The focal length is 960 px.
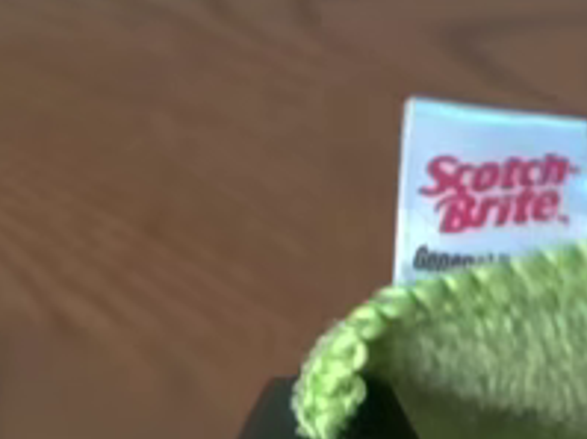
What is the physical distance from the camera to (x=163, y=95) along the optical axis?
1.973 feet

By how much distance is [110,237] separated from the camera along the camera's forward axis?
0.554 m

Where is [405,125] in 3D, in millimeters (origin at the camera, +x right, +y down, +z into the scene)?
(62, -52, 523)

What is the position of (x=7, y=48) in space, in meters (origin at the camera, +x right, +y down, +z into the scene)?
(-0.206, -0.124, 0.685)

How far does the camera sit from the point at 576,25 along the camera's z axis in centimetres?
51.9

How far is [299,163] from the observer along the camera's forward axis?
535 millimetres

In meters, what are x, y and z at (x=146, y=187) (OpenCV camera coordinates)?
(-0.086, -0.020, 0.565)

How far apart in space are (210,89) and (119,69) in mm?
78

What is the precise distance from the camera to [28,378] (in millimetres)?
521

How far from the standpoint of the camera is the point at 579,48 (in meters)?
0.509

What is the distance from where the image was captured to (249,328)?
490 millimetres

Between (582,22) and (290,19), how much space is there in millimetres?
183

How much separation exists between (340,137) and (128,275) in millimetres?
139

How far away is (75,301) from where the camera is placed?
1.762ft

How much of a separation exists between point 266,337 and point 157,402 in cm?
6.2

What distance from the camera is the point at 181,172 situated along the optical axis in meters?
0.562

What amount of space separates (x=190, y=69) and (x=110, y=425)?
231mm
